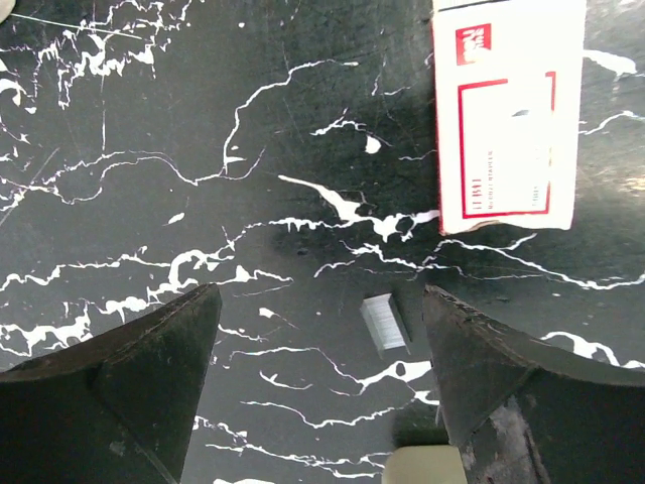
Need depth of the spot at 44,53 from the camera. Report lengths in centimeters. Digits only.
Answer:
16.9
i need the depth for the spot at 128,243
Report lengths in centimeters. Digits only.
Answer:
19.3
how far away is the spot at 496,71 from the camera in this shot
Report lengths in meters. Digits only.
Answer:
0.113
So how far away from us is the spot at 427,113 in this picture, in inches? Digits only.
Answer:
5.2
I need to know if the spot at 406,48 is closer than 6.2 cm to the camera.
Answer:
Nope.
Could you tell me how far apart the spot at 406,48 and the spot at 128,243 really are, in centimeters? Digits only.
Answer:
15.4
